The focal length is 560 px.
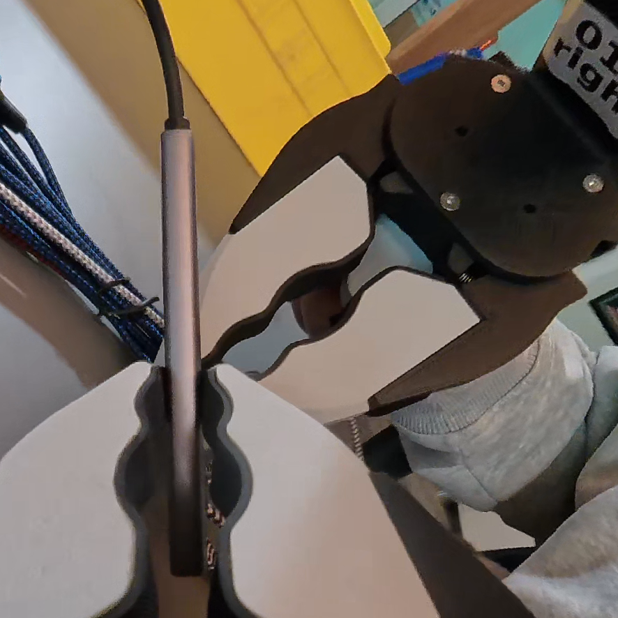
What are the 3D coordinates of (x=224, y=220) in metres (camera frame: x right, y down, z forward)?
(-0.051, -0.047, 0.332)

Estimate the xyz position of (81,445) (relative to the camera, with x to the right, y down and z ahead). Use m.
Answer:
(-0.040, 0.024, 0.092)

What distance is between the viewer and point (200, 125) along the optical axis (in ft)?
1.22

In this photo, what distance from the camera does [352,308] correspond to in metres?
0.17

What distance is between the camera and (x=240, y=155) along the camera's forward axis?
41.8 cm

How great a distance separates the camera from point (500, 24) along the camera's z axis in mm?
2746

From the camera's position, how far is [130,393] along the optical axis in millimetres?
108

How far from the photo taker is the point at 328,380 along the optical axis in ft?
0.52

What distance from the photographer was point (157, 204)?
27.1 centimetres

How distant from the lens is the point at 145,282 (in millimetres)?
228

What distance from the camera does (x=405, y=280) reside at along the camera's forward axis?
174 mm
